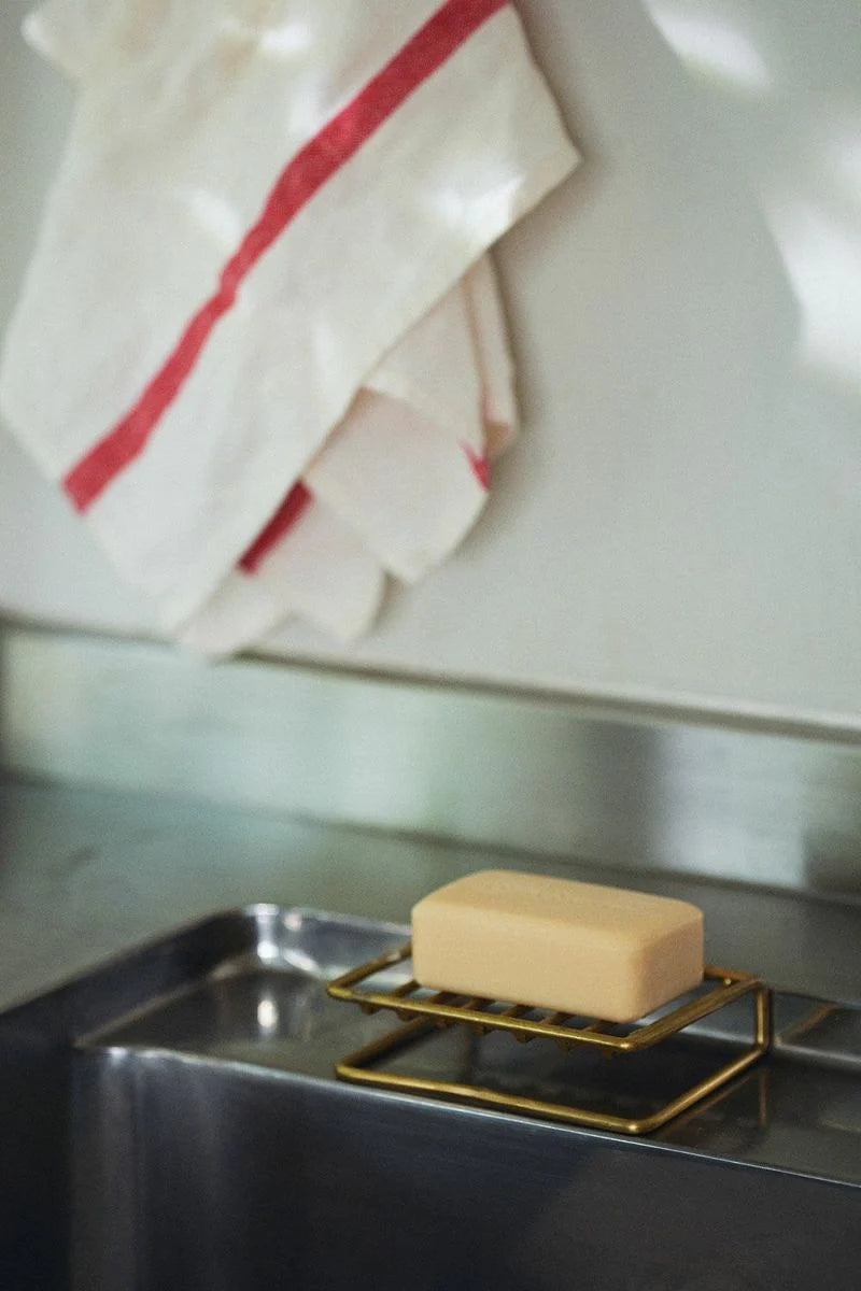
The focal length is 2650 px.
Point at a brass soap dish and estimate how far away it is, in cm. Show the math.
Position in the image: (537, 1027)
Edge pixels: (332, 996), (765, 1051)
Apparent size = sqrt((765 - 332)**2 + (1051 - 996)**2) = 436 px
Actual size ~ 12.5 cm
Depth = focal length * actual size / apparent size = 2650 * 12.5 / 436 = 76.0 cm
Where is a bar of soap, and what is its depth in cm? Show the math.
Position in the image: (556, 945)
Edge pixels: (414, 930), (701, 958)
Apparent size = sqrt((701 - 414)**2 + (958 - 930)**2) = 288 px
Actual size ~ 8.2 cm
Depth = focal length * actual size / apparent size = 2650 * 8.2 / 288 = 75.5 cm
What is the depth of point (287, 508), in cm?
95.9
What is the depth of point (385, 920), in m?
0.870
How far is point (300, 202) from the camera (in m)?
0.908
